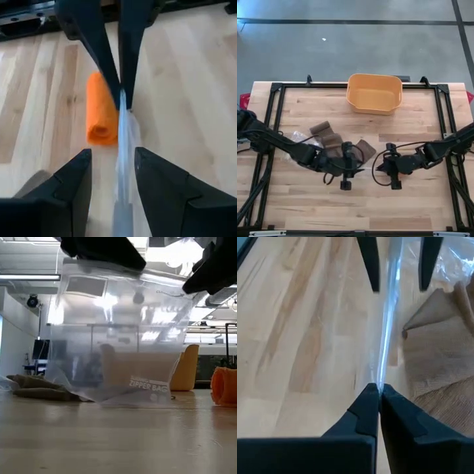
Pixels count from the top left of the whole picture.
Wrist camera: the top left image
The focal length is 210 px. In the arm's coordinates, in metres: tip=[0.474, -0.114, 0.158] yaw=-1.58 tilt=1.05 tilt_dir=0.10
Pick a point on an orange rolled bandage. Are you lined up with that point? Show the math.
Orange rolled bandage: pixel (102, 109)
Where the gripper would land if lowered vertically: (128, 229)
Error right in the picture ≈ -0.016 m
Error up in the picture ≈ 0.135 m
Picture right, in the arm's axes = (cos(yaw), sin(yaw)) = (cos(-1.58), sin(-1.58)) = (-0.009, -1.000)
Picture up, in the arm's axes = (-sin(yaw), cos(yaw)) = (1.000, -0.009)
Move = error right × picture right + error up × picture up = -0.016 × (-0.009, -1.000) + 0.135 × (1.000, -0.009) = (0.135, 0.015) m
Target = tip + move = (0.474, -0.114) + (0.135, 0.015) = (0.609, -0.099) m
Distance to move = √(0.135² + 0.015²) = 0.136 m
Lined up (within 0.02 m)? 0.136 ≥ 0.02, so no
